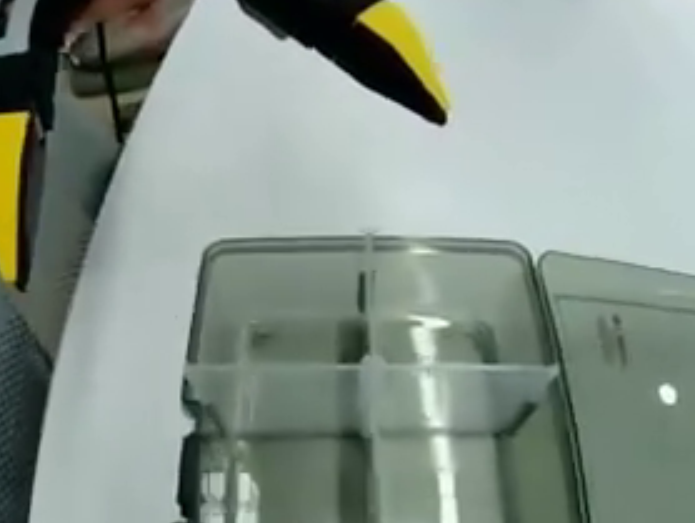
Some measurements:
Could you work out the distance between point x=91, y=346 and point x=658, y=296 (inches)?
Close to 9.6 inches.

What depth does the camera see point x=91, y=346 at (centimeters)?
Roughly 21.3 centimeters from the viewpoint.

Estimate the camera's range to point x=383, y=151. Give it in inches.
Close to 11.4 inches.

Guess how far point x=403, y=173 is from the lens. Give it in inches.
Around 10.9 inches.

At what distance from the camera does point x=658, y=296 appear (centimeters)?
The depth is 19.5 centimeters.

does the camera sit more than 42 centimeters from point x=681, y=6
yes

